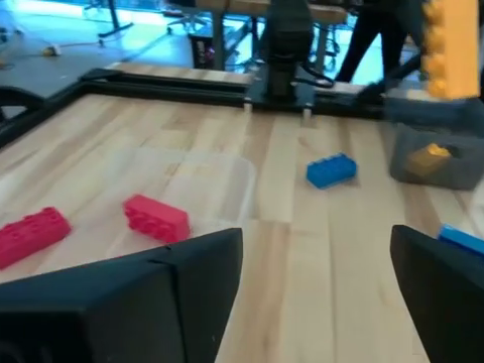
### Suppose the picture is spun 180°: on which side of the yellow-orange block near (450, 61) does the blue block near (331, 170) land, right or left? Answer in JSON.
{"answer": "right"}

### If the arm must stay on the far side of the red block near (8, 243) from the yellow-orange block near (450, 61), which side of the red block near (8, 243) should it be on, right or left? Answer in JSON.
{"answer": "left"}

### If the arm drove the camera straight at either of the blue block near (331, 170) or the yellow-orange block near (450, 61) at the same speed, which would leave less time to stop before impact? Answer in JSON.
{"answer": "the yellow-orange block"}

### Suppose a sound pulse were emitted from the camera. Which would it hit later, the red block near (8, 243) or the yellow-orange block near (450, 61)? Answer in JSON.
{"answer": "the red block"}

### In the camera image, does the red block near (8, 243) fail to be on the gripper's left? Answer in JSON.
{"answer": "no"}

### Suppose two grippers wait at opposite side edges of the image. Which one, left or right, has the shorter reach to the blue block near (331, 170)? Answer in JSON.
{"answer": "right"}

